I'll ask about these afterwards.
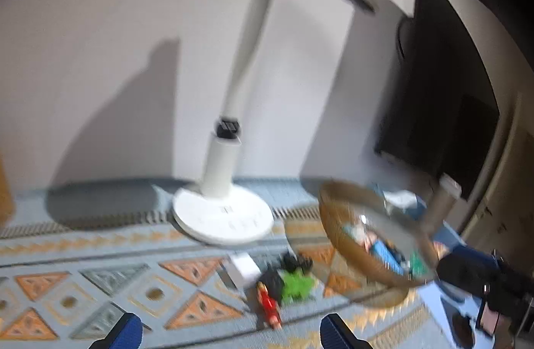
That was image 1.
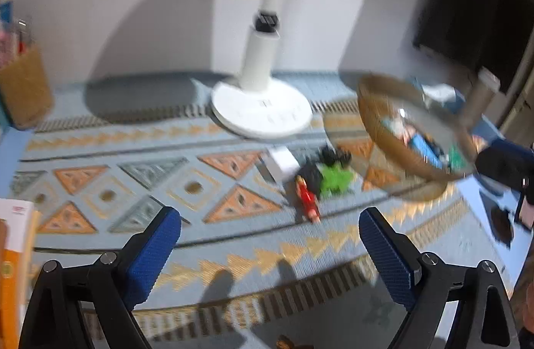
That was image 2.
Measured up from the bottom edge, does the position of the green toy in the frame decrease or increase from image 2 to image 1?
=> decrease
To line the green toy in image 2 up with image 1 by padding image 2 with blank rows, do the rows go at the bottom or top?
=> top
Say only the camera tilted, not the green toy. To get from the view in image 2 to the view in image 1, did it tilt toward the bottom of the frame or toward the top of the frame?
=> toward the top of the frame
